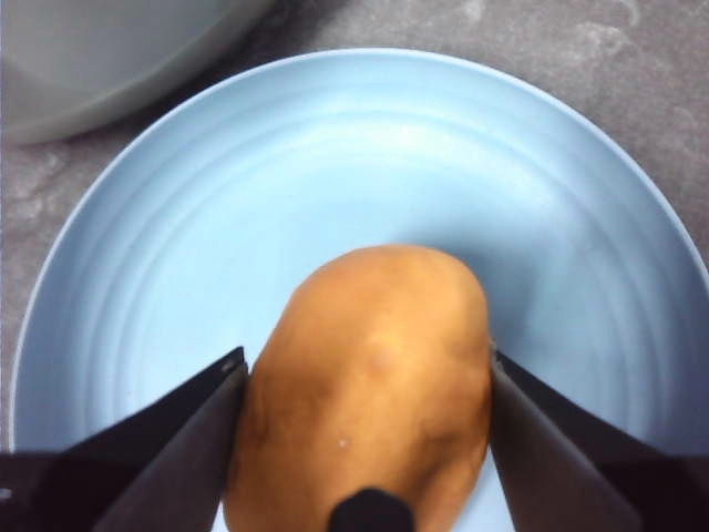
how about the point at (386, 150), is it farther than 10 in from the camera
Answer:
No.
how about the point at (493, 121), is it farther than 10 in from the camera
Answer:
No.
how about the point at (363, 249), is it farther than 3 in from the camera
Answer:
Yes.
